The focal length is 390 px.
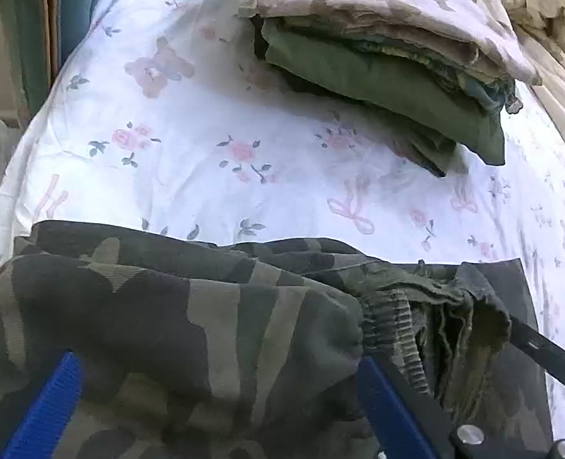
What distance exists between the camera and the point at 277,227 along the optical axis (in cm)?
30.0

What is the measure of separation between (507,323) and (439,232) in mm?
137

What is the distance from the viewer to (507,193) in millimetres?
457

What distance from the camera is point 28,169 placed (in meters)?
0.239

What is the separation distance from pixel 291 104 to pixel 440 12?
0.176 m

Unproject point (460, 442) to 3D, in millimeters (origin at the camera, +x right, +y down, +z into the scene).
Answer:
(42, 45, 71)

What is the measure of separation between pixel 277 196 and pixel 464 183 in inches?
9.89

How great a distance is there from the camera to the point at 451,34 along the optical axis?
29.7 centimetres

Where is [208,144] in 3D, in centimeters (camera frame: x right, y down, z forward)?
(-5.9, -7.0, 31.0)

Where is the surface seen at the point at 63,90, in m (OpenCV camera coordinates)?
(-0.175, -0.119, 0.270)

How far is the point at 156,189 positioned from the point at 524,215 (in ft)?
1.497

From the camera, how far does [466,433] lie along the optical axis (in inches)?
2.89

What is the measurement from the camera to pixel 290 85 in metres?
0.379

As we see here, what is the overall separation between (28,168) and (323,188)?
0.241 meters

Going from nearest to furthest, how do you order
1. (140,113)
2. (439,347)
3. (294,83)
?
(439,347)
(140,113)
(294,83)

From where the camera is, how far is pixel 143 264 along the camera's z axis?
0.192 meters

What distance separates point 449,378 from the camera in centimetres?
24.5

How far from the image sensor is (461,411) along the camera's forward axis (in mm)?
252

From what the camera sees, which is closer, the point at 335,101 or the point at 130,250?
the point at 130,250

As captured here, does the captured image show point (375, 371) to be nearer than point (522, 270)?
Yes

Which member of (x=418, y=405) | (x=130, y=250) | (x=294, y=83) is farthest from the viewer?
(x=294, y=83)

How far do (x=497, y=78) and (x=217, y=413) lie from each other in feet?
1.302

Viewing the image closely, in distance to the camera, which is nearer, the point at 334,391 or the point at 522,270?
the point at 334,391
